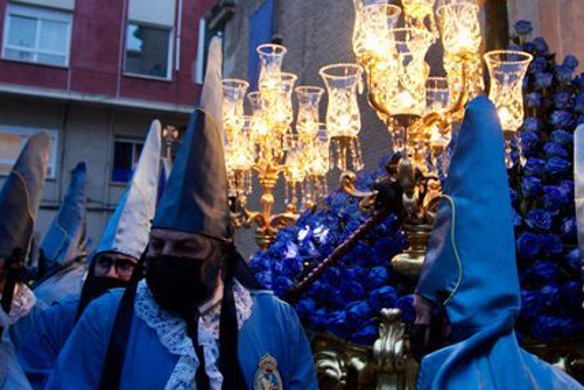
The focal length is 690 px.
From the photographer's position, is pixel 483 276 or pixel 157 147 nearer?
pixel 483 276

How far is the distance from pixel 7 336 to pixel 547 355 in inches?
109

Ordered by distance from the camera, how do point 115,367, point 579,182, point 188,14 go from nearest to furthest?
point 115,367 < point 579,182 < point 188,14

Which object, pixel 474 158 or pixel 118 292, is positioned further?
pixel 118 292

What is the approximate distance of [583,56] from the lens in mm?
6690

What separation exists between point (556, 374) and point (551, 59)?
317 cm

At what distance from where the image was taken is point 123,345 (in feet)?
7.12

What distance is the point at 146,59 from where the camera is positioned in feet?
74.0

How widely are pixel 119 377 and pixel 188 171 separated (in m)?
0.67

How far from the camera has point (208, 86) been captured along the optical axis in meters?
2.58

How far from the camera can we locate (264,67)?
5.13 metres

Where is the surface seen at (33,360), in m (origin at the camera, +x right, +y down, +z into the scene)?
(-1.41, 0.90, 3.90)

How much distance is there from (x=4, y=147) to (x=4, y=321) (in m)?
19.1

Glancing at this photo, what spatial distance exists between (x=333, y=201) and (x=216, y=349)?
263cm

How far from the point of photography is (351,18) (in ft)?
39.1

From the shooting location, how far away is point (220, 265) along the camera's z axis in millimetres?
2437

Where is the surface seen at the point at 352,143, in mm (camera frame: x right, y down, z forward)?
(436, -372, 4870)

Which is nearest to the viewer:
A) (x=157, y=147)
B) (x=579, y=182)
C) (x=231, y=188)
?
(x=579, y=182)

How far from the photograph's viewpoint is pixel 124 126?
72.9ft

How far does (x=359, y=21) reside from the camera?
13.5ft

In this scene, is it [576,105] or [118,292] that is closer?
[118,292]

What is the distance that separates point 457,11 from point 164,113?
19.3 meters

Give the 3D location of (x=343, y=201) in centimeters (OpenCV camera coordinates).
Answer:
(36, 3, 477)
